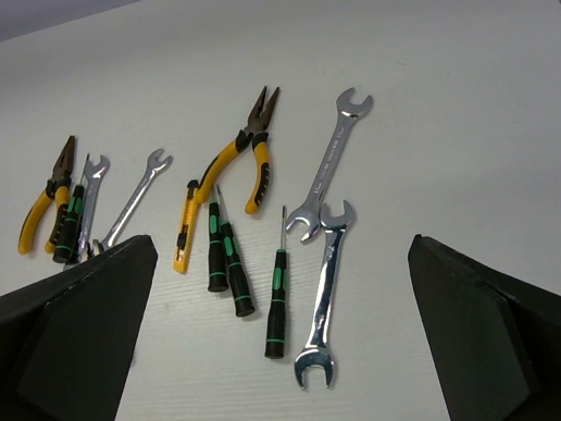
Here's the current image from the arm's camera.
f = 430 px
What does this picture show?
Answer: It shows an assortment of hand tools laid out on a pale surface, with dark gripper fingers at the lower edges.
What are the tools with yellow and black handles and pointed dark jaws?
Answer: Pliers
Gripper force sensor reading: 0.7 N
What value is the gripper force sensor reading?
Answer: 0.7 N
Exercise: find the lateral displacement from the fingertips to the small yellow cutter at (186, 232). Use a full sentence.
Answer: The left/right gap between the gripper fingers and the small yellow cutter at (186, 232) measures 98 millimetres to the left.
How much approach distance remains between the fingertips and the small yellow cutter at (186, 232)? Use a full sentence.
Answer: The gripper's remaining advance to be level with the small yellow cutter at (186, 232) is 173 millimetres.
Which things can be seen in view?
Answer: Pliers, wrenches, screwdrivers and a yellow cutter are in view, along with the gripper's fingers.
